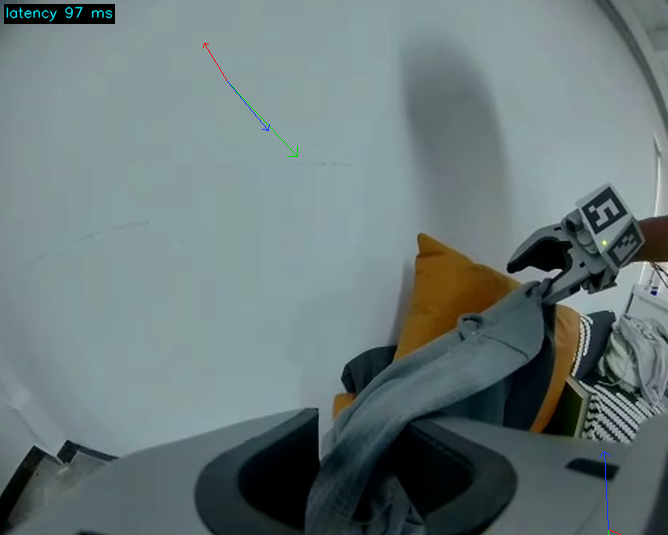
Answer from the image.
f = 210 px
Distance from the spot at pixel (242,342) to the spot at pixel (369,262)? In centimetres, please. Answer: 31.9 cm.
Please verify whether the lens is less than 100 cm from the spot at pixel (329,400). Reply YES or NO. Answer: YES.
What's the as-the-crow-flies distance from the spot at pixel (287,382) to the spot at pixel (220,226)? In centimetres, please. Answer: 36.9 cm.
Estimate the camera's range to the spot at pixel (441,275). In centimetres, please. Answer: 31.7 cm.
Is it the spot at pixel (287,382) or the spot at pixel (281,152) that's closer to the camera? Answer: The spot at pixel (281,152).
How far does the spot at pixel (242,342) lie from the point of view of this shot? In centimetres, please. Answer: 42.2 cm.
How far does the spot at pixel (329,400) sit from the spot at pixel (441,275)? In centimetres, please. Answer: 40.1 cm.
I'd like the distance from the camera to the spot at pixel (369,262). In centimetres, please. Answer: 42.0 cm.
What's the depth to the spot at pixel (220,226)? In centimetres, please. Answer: 37.6 cm.
